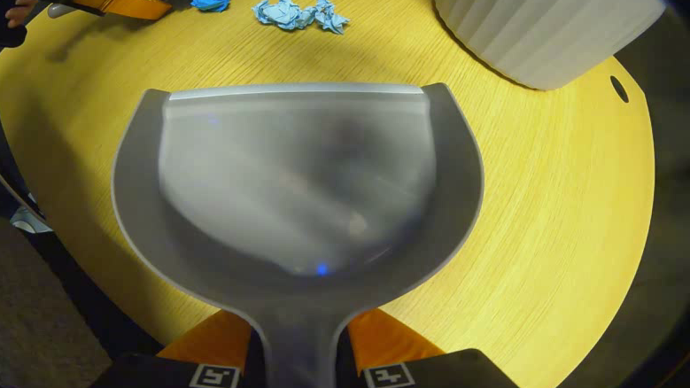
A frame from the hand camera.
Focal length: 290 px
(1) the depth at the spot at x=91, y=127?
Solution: About 7.2 inches.
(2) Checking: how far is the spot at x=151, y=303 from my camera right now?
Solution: About 6.8 inches.
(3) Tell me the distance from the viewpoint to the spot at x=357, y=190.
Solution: About 7.0 inches.
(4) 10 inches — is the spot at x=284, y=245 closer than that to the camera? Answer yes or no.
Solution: Yes.
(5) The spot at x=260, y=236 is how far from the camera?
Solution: About 6.4 inches.
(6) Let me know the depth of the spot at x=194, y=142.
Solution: About 6.4 inches.
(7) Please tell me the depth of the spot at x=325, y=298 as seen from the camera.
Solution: About 5.2 inches.
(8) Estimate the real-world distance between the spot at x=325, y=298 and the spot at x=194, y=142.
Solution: About 5.4 inches.
